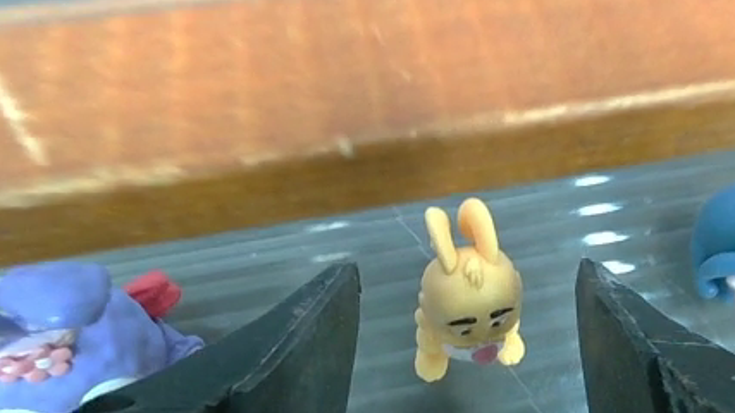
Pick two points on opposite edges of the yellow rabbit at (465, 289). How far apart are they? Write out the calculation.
Actual size ≈ 3.8 cm
Edges: (461, 205), (470, 360)
Size in pixels = √((470 - 461)² + (360 - 205)²) = 155 px
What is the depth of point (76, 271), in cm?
11.0
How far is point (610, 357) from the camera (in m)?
0.114
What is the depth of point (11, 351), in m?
0.123
